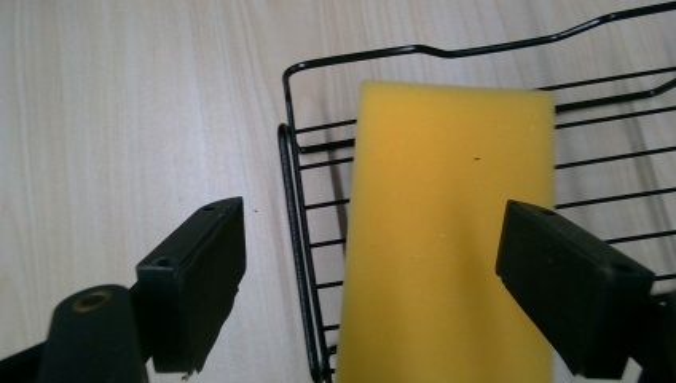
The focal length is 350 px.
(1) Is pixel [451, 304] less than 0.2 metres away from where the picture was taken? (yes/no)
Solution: Yes.
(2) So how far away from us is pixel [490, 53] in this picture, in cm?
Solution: 19.6 centimetres.
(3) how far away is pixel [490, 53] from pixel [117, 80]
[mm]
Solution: 220 millimetres.
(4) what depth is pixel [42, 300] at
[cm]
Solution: 19.0 centimetres.
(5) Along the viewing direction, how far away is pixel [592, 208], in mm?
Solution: 180 millimetres.
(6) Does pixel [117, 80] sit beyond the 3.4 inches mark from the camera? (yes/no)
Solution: Yes.
